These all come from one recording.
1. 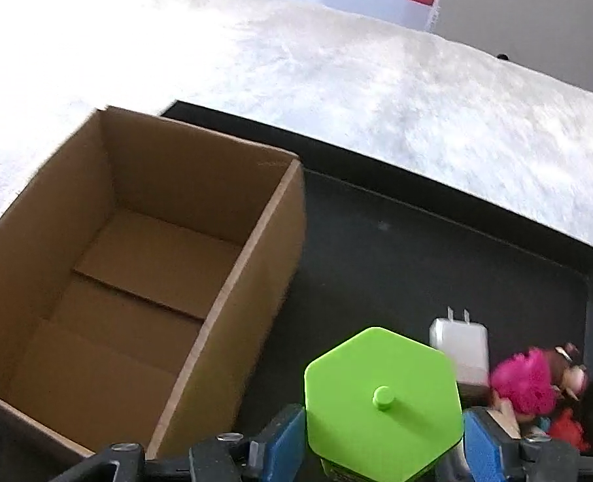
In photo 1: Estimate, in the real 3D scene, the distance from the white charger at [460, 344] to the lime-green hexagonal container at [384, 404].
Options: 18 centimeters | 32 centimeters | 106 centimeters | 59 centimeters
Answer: 18 centimeters
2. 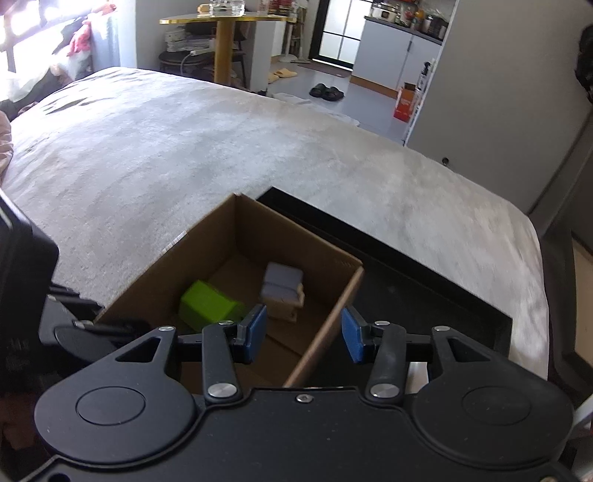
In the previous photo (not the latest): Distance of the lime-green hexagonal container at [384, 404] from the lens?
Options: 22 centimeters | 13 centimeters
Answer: 13 centimeters
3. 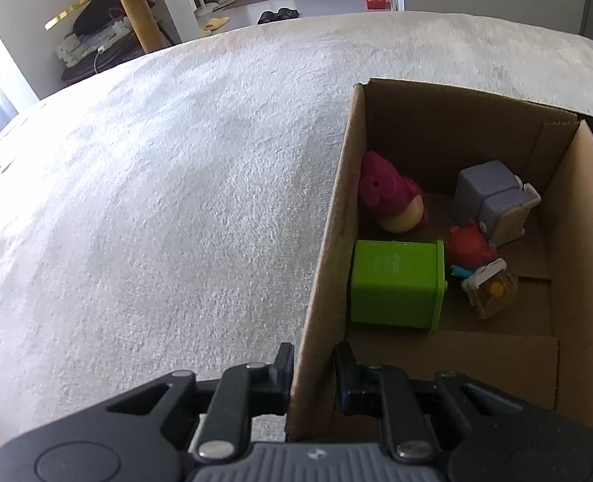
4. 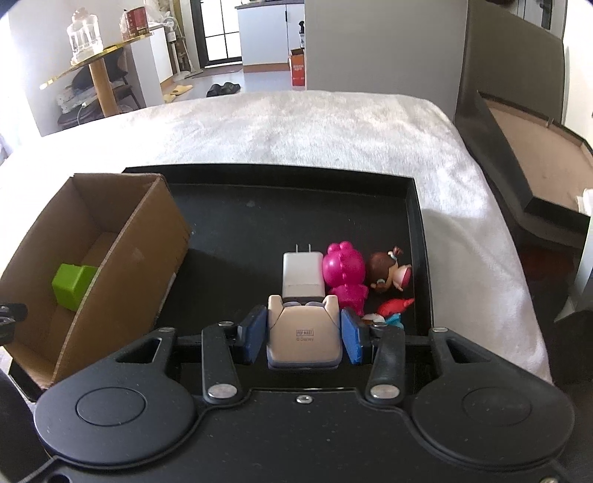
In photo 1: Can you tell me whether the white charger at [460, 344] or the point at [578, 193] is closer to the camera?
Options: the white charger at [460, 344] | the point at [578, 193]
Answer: the white charger at [460, 344]
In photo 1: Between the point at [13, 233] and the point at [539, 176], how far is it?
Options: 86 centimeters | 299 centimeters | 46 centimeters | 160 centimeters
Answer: 46 centimeters
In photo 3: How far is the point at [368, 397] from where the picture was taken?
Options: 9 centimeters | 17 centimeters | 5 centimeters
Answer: 9 centimeters
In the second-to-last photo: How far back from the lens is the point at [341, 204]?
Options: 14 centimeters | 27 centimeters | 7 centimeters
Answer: 14 centimeters
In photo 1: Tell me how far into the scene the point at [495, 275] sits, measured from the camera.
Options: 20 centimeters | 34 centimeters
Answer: 34 centimeters
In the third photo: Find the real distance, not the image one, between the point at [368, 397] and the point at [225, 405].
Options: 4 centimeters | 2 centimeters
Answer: 4 centimeters
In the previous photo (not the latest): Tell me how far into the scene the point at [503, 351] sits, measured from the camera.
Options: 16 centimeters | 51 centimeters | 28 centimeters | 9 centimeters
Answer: 16 centimeters
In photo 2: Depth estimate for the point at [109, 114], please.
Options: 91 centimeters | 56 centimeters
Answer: 56 centimeters
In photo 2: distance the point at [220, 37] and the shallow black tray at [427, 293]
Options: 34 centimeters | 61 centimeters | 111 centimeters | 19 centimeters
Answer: 111 centimeters
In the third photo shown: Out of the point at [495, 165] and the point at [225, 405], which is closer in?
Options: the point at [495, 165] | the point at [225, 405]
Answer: the point at [225, 405]
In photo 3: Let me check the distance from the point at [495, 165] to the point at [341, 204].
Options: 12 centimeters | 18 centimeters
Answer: 12 centimeters
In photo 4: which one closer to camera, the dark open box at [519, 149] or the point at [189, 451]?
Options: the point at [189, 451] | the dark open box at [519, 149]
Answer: the point at [189, 451]
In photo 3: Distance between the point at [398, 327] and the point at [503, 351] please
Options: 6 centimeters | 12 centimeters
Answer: 6 centimeters
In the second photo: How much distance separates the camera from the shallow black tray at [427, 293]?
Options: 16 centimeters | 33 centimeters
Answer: 33 centimeters
